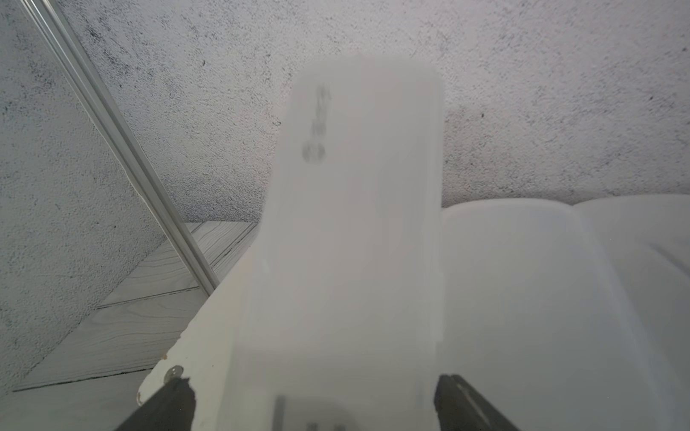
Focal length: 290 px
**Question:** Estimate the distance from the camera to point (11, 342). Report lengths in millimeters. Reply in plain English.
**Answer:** The distance between the lens and point (11, 342) is 343 mm.

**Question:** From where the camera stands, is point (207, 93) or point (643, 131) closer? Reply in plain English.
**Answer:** In the depth comparison of point (207, 93) and point (643, 131), the closer one is point (643, 131).

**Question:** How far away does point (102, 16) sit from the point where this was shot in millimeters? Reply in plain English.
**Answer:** The image puts point (102, 16) at a depth of 335 mm.

